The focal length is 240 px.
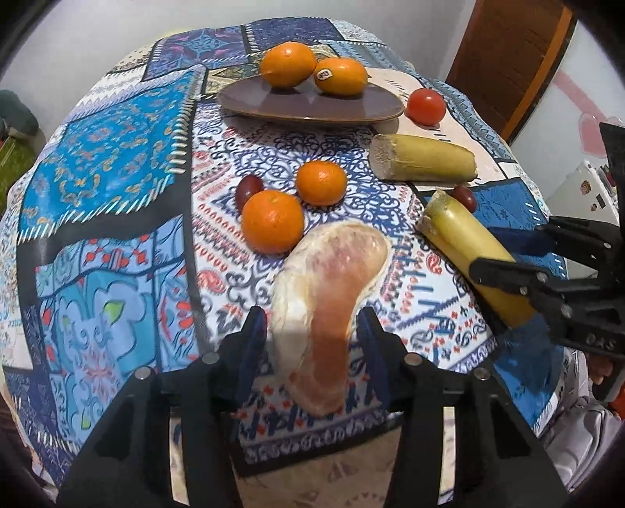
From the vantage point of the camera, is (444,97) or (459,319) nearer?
(459,319)

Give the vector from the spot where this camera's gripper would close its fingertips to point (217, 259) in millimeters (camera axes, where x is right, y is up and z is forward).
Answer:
(-55, 30, 1)

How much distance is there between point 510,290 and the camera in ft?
0.317

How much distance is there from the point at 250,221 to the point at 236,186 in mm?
55

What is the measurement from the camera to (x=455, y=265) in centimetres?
14.3

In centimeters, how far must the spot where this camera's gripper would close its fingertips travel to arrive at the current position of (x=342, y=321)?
2.4

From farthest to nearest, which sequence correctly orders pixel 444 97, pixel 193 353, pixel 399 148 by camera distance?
pixel 444 97 > pixel 399 148 > pixel 193 353

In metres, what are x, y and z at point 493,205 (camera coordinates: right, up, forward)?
(0.182, 0.047, 0.191)

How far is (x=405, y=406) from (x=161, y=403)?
0.079 metres

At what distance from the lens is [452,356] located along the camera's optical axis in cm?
11.2

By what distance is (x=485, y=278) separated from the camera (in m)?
0.114

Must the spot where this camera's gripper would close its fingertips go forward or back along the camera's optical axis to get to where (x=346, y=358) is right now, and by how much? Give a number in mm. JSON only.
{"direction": "back", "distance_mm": 26}

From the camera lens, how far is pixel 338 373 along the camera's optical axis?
10.0 cm

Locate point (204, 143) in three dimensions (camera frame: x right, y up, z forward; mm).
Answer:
(-93, 92, 177)

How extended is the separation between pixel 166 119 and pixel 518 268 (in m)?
0.302

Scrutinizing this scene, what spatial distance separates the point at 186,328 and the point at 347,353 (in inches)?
3.31

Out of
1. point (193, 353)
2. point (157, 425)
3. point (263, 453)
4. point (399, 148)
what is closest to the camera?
point (157, 425)

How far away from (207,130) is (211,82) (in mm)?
161

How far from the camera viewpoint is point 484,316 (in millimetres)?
127

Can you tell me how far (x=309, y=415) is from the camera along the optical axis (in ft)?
0.316

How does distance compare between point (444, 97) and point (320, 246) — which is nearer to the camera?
point (320, 246)

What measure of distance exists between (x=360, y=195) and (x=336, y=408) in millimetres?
136

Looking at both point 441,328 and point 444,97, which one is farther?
point 444,97

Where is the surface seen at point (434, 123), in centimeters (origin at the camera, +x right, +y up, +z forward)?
(14.5, 15.4, 23.3)

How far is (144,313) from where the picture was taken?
11.2 centimetres

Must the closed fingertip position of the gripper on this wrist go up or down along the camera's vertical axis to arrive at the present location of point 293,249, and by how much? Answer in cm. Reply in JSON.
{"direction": "up", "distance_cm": 3.6}

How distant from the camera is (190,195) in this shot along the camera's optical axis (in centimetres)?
14.3
